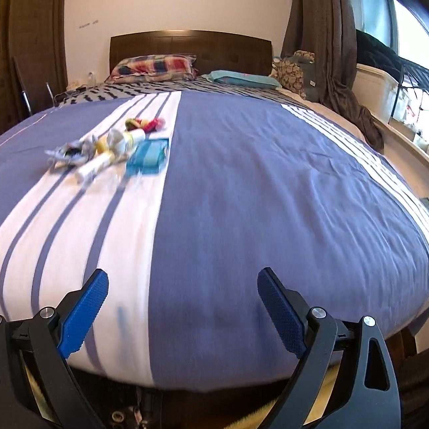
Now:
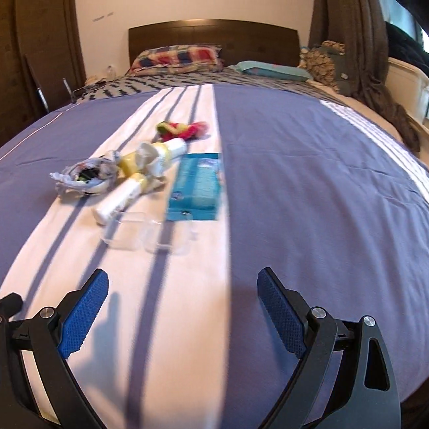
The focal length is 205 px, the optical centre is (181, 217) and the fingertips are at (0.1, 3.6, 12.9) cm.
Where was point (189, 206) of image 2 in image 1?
[140, 166]
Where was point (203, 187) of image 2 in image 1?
[151, 155]
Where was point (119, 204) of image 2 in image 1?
[94, 168]
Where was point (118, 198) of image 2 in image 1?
[93, 165]
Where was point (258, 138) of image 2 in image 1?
[206, 129]
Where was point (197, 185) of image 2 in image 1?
[148, 154]
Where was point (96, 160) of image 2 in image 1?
[79, 142]
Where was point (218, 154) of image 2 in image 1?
[169, 139]
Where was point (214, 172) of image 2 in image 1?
[162, 148]
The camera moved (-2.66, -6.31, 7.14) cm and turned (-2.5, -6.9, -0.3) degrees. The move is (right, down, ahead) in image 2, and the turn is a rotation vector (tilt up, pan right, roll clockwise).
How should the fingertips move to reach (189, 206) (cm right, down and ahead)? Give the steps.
Same point in image 1: (140, 166)
Lens distortion: small
With the camera's turn undone = (140, 166) rotated by (2.5, 6.9, 0.3) degrees = (165, 157)
Parallax in y = 157 - 206 = -49 px
Pixels from centre = 157 - 217 = -60 px
Depth = (focal length * move down - pixels from centre * move ahead) / parallax = (205 * (-6.31) - (-60) * 7.14) / (-49) = (-1293.55 - (-428.4)) / (-49) = -865.15 / (-49) = 17.7 cm
Right of the camera = (x - centre x) * depth / focal length = (189 - 181) * 17.7 / 205 = 0.7 cm
Down from the camera = (y - centre y) * depth / focal length = (206 - 217) * 17.7 / 205 = -0.9 cm
Offset = (right, down, depth) - fingertips = (0.7, -0.9, 17.7) - (0.1, 3.6, 12.9) = (0.6, -4.5, 4.8) cm
Between the fingers? no
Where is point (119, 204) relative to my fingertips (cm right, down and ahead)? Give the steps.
Same point in image 1: (94, 168)
Lens distortion: too large to triangulate
Depth: about 18.3 cm
Right of the camera: about -5.7 cm
Down from the camera: about -1.2 cm
Offset = (right, down, depth) - fingertips = (-5.7, -1.2, 18.3) - (0.1, 3.6, 12.9) = (-5.8, -4.8, 5.4) cm
Between the fingers? no
